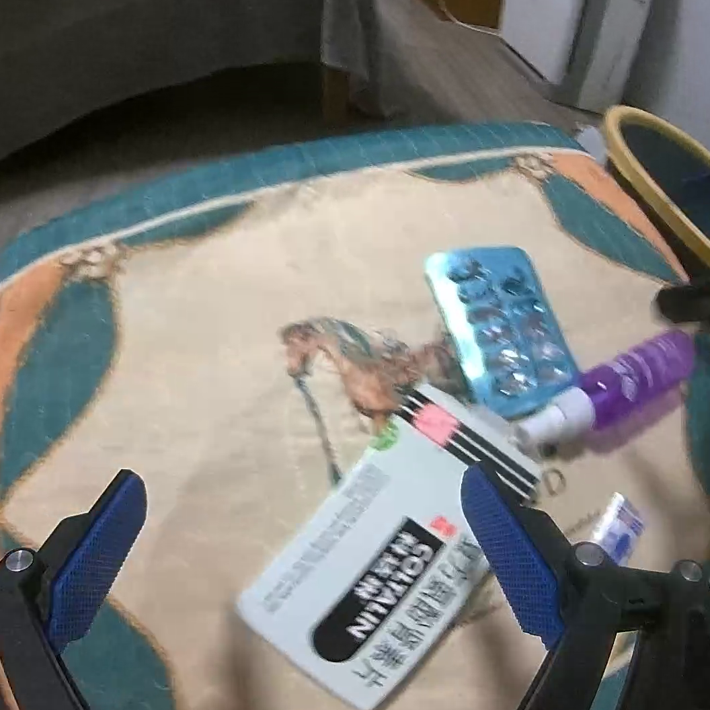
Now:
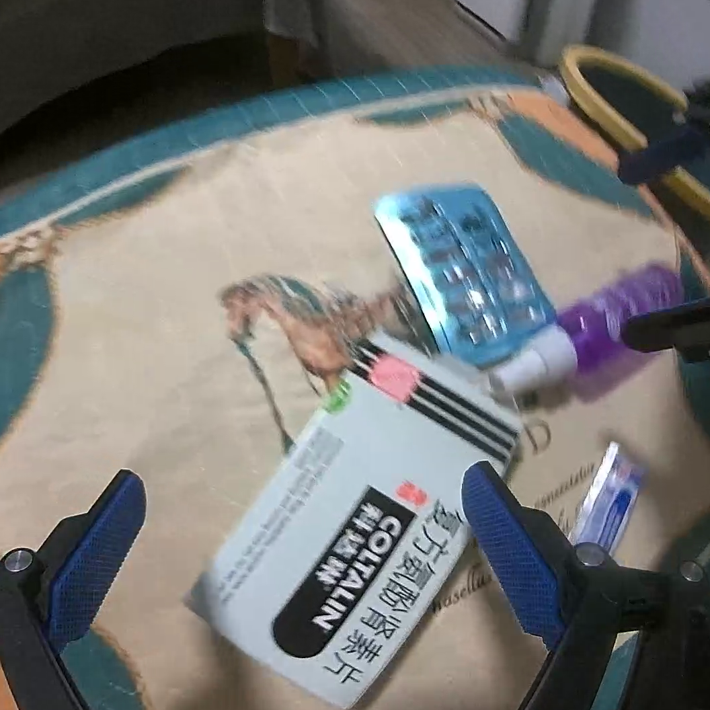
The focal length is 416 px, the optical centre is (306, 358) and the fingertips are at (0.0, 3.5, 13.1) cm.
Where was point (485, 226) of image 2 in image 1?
[524, 288]
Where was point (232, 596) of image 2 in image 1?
[279, 604]
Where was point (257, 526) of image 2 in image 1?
[305, 545]
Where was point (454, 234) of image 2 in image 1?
[496, 294]
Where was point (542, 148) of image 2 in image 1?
[580, 213]
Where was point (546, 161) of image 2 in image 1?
[583, 225]
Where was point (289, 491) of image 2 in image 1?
[337, 516]
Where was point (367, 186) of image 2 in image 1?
[419, 240]
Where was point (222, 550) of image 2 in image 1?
[271, 564]
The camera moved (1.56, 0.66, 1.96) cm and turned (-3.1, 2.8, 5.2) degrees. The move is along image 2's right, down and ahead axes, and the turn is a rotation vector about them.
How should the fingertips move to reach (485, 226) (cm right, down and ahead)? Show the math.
Same point in image 1: (524, 288)
Lens distortion: too large to triangulate
Depth by eye ~ 19.2 cm
Right of the camera ~ 9.2 cm
Down from the camera ~ -6.8 cm
Offset = (right, down, depth) - fingertips = (9.2, -6.8, 19.2) - (0.0, 3.5, 13.1) = (9.2, -10.3, 6.1) cm
Would the fingertips close on that exact spot? no
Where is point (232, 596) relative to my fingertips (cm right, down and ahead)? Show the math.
Same point in image 1: (279, 604)
Lens distortion: too large to triangulate
Depth by eye ~ 12.2 cm
Right of the camera ~ -2.5 cm
Down from the camera ~ 8.0 cm
Offset = (right, down, depth) - fingertips = (-2.5, 8.0, 12.2) - (0.0, 3.5, 13.1) = (-2.5, 4.5, -0.9) cm
Would the fingertips close on that exact spot? no
